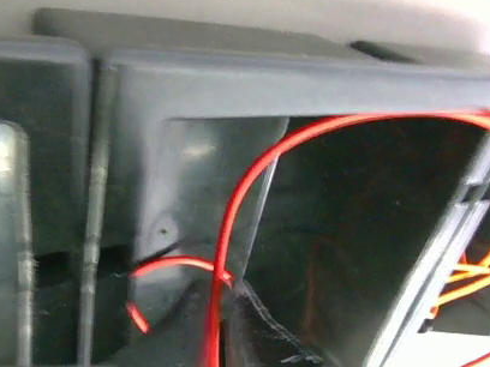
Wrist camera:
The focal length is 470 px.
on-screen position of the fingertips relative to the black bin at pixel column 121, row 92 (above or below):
below
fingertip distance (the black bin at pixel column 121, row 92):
9.3 cm
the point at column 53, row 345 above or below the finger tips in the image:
below
